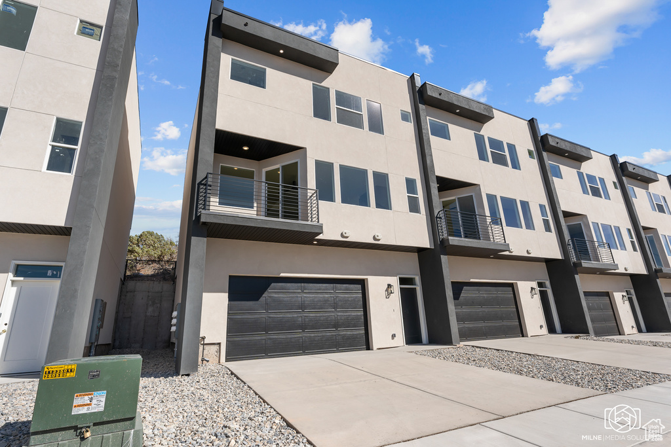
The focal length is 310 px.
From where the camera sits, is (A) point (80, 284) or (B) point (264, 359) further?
(B) point (264, 359)

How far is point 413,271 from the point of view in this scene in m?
12.5

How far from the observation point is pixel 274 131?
34.0 ft

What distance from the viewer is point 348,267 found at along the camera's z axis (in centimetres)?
1121

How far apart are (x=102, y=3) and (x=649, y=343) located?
22.4m

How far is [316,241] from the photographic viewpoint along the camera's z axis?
1032 centimetres

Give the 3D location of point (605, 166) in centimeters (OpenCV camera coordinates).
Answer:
(1809, -382, 2083)

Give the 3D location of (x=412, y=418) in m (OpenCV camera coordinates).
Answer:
(1.06, 2.68, 4.27)

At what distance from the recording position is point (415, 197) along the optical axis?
12.5m

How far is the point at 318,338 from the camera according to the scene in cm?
1021

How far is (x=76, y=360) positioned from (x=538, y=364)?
9555mm

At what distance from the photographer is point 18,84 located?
7625mm

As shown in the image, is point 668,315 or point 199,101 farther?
point 668,315

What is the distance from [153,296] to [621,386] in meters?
15.8

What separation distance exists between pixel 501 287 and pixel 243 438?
45.7 ft

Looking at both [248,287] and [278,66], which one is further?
[278,66]

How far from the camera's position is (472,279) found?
13.6 m

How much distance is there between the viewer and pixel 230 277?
9.48m

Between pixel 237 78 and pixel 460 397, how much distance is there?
10.7 metres

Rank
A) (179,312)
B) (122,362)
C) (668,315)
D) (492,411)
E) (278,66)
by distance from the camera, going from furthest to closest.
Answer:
(668,315), (278,66), (179,312), (492,411), (122,362)

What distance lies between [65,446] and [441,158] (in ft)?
45.6

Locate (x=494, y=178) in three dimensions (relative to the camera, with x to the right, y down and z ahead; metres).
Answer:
(7.62, -2.14, 14.91)

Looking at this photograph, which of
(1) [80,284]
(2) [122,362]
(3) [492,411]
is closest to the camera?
(2) [122,362]
